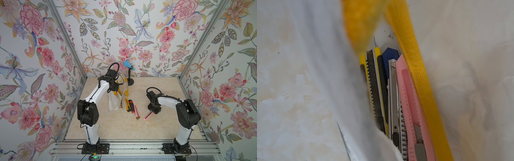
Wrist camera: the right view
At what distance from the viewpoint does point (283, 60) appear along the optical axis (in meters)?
0.275

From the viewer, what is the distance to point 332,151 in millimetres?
261

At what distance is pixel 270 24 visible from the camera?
11.01 inches

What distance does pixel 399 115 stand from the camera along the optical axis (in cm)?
21.6

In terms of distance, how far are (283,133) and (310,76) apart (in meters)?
0.086

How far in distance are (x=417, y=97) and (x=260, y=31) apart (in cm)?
24.2

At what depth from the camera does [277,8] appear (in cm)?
27.9

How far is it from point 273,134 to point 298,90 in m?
0.070

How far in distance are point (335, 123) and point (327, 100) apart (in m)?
0.032

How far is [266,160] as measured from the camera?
0.888 ft

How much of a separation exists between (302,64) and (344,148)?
12.7 centimetres

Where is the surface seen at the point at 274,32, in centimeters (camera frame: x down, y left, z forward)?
(-6.4, 15.8, 27.8)

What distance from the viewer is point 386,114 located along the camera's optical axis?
21.7 centimetres

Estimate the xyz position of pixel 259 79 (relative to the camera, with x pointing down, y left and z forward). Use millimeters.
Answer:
(0, 180, 277)

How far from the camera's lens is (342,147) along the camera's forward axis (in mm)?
260

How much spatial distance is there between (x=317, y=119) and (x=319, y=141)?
31mm

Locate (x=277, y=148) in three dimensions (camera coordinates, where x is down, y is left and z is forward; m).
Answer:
(0.092, 0.153, 0.270)

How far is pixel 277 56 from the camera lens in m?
0.276
